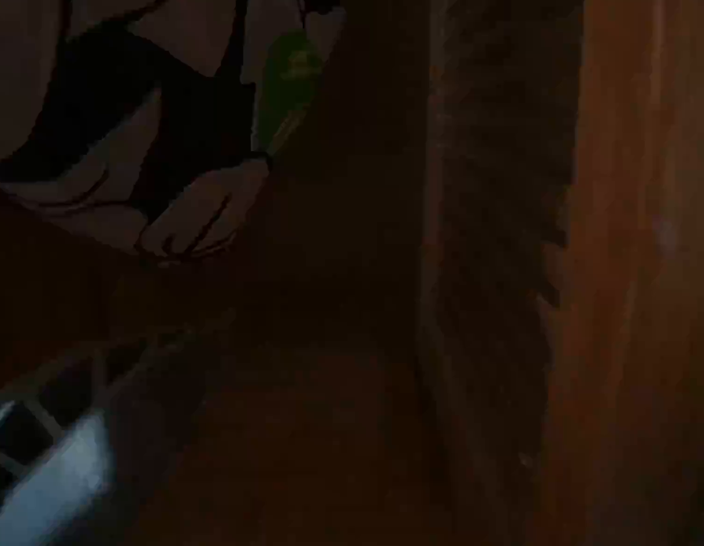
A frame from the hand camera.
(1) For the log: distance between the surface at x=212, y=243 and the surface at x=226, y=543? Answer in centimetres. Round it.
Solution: 11 cm
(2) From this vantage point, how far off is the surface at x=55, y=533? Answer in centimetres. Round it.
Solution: 6 cm
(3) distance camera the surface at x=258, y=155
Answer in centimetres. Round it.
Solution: 17 cm
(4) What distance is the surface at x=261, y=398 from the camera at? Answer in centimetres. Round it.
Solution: 23 cm
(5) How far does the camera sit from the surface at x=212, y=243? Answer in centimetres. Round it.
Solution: 18 cm
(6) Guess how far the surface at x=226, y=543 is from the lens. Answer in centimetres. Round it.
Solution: 15 cm
